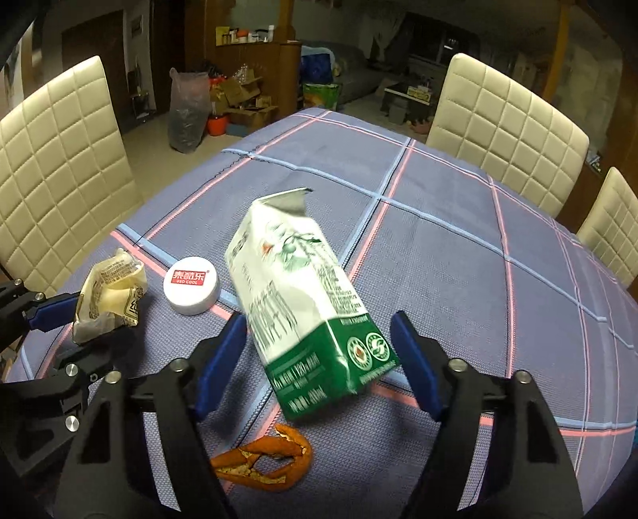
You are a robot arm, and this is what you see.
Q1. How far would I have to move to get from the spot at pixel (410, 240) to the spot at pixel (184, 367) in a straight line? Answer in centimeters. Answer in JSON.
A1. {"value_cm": 18.8}

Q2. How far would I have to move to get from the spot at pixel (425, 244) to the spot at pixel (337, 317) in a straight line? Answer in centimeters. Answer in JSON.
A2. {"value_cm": 14.3}

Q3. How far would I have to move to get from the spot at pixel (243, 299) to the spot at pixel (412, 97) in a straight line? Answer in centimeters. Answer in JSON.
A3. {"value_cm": 311.9}

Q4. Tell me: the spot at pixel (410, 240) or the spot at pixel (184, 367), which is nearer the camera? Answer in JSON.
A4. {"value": "spot at pixel (184, 367)"}

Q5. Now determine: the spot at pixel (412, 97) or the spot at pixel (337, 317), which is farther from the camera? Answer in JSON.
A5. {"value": "spot at pixel (412, 97)"}

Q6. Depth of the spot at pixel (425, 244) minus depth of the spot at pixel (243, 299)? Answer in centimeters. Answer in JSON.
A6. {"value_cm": 8.4}

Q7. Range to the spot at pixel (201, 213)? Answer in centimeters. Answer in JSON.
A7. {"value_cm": 19.5}

